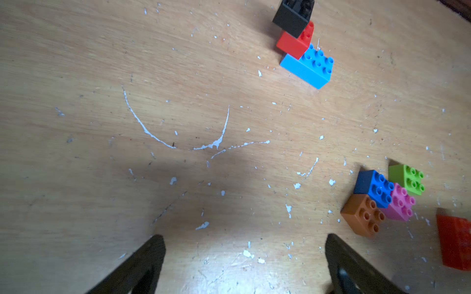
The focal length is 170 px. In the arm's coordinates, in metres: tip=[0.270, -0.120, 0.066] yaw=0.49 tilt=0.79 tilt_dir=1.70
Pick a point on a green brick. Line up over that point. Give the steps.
Green brick: pixel (408, 178)
Going straight down, the gripper lands at: (218, 224)
Error right in the image ≈ 0.246 m
Error up in the image ≈ 0.043 m
Image right, in the arm's axes = (cos(yaw), sin(yaw)) = (cos(0.49), sin(0.49)) = (0.882, 0.471)
Image up, in the arm's axes = (-sin(yaw), cos(yaw)) = (-0.471, 0.882)
Move = error right × image right + error up × image up = 0.246 × (0.882, 0.471) + 0.043 × (-0.471, 0.882) = (0.197, 0.154) m
Target = tip + move = (0.270, -0.120) + (0.197, 0.154) = (0.467, 0.034) m
Distance to move = √(0.197² + 0.154²) = 0.250 m
Already lined up (within 0.02 m)? 0.250 ≥ 0.02, so no
